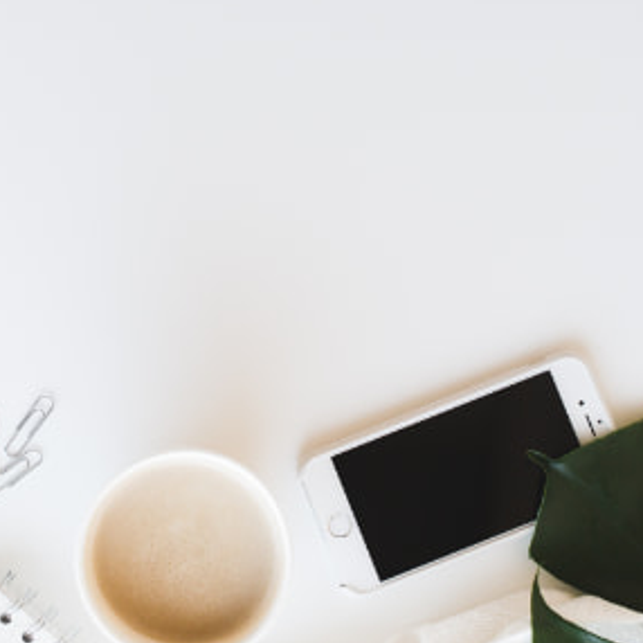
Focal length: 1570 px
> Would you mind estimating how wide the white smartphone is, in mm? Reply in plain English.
The physical width of the white smartphone comes out to 67 mm.
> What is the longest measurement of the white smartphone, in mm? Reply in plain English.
The span of the white smartphone along its longest direction is 142 mm.
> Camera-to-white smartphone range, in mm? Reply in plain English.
Relative to the camera, the white smartphone sits at a depth of 712 mm.
